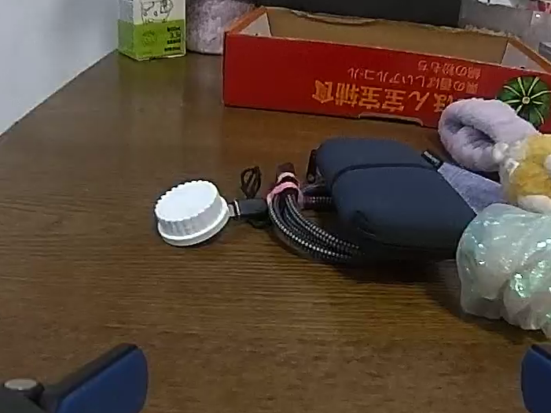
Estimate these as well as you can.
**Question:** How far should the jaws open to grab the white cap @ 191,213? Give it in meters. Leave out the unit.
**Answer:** 0.039

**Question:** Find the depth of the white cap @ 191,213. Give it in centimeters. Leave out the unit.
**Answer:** 30.7

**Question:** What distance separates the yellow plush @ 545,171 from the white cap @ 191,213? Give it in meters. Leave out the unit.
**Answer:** 0.201

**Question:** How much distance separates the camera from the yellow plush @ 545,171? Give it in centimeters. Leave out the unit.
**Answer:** 32.6

